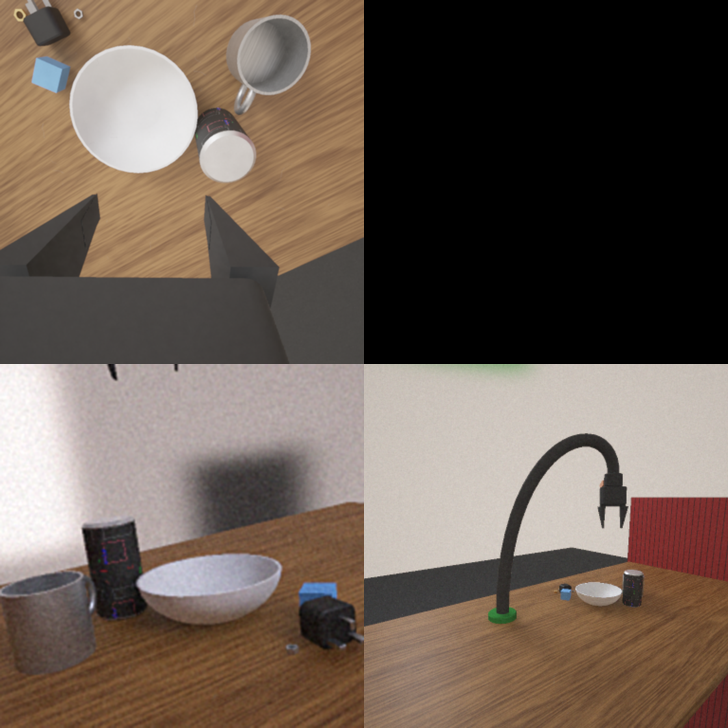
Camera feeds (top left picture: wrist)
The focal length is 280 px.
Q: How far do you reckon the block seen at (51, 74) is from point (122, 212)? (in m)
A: 0.248 m
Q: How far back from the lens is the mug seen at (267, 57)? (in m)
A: 0.378 m
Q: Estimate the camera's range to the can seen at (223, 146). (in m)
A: 0.312 m
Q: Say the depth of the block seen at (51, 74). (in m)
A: 0.356 m
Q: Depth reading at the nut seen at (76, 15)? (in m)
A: 0.350 m
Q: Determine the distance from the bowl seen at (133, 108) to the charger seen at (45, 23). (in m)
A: 0.144 m
